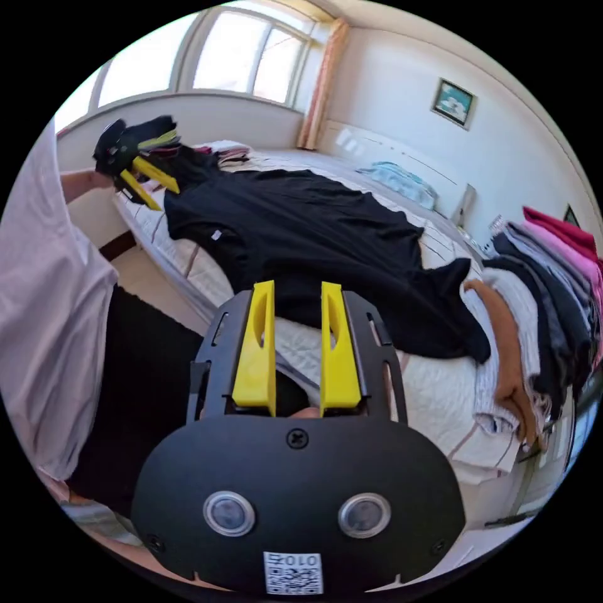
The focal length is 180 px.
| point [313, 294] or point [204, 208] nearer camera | point [313, 294] |
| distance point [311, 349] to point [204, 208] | 39.8 cm |
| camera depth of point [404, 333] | 25.4 cm |
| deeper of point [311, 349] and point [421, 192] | point [421, 192] |
